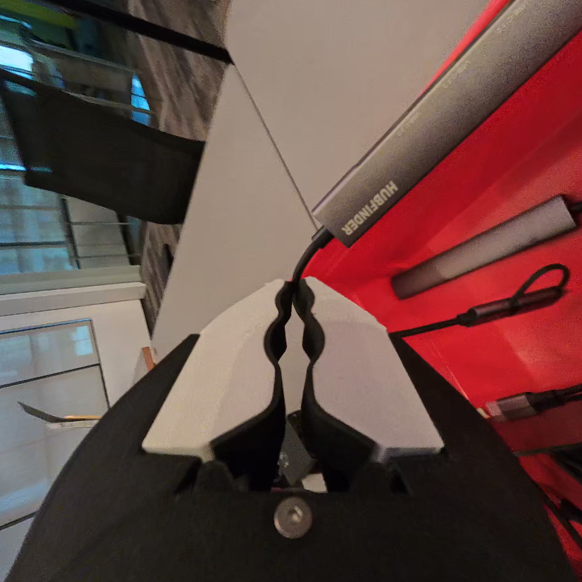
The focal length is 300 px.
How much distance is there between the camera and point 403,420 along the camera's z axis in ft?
0.218

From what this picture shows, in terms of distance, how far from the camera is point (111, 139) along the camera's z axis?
2.545 feet

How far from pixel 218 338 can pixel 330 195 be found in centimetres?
7.2

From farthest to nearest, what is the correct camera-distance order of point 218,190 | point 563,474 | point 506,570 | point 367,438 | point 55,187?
point 55,187 → point 218,190 → point 563,474 → point 367,438 → point 506,570

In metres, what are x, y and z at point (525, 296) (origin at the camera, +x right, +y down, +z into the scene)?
(0.142, 0.004, 0.182)

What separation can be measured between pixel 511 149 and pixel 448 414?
173 mm

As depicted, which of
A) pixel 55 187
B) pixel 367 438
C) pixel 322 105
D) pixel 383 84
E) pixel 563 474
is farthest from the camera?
pixel 55 187

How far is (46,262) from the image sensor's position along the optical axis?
4672 mm

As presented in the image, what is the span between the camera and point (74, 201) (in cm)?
479.4

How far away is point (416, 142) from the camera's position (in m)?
0.108

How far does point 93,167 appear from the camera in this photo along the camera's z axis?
2.852ft

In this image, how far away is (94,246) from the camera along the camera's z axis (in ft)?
15.499

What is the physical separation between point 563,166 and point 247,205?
39.0 centimetres

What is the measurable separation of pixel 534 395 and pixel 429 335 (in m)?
0.078

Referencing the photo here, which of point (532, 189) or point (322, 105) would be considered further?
point (322, 105)

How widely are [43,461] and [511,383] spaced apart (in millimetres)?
4973

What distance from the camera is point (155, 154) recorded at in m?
0.817

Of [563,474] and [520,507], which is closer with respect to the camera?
[520,507]

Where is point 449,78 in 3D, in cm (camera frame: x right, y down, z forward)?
(5.1, -6.7, 9.9)

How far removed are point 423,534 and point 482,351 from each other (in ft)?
0.682

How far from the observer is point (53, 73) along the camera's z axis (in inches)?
123.01

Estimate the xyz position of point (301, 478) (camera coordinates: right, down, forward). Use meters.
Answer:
(0.016, 0.277, 0.430)

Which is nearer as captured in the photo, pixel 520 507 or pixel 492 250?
pixel 520 507
